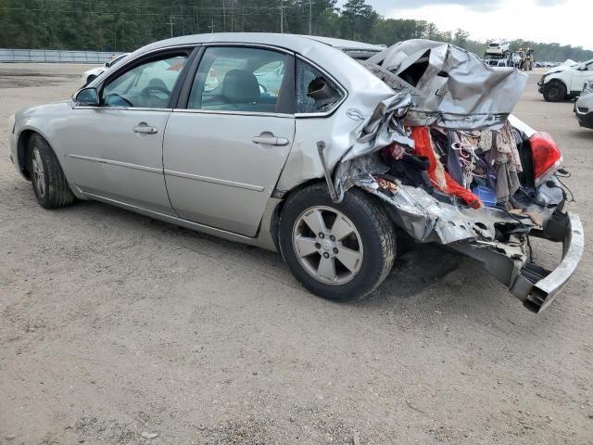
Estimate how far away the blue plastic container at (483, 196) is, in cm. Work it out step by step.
Edge pixels: (477, 185), (495, 205)
Physical size ≈ 19.8 cm
Size in the image = √((495 − 477)² + (205 − 185)²) = 27 px
Focal length ≈ 480 px
Depth = focal length × physical size ÷ size in the image = 480 × 19.8 ÷ 27 = 352.0 cm
